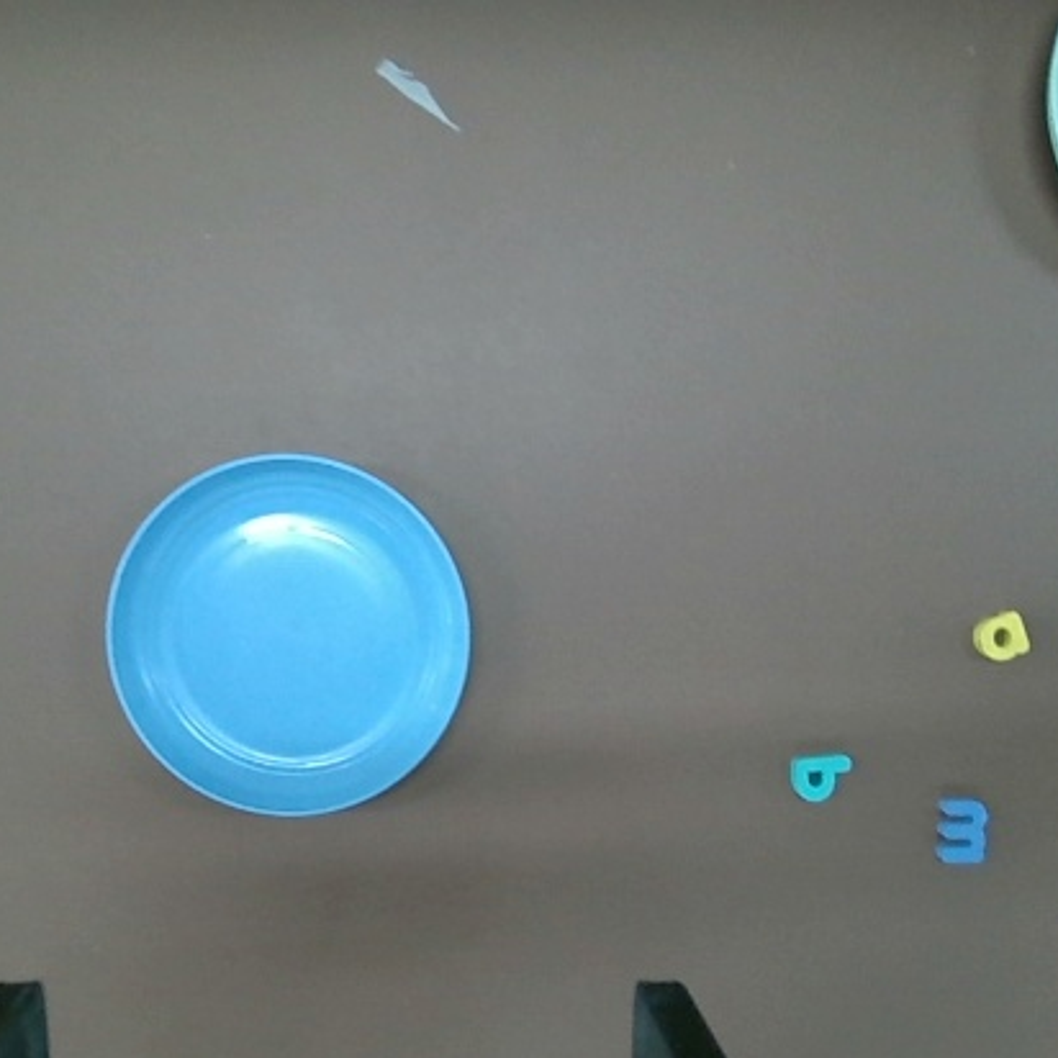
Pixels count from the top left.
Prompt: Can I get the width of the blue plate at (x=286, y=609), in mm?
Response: 196

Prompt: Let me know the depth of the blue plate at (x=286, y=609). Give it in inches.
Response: 21.9

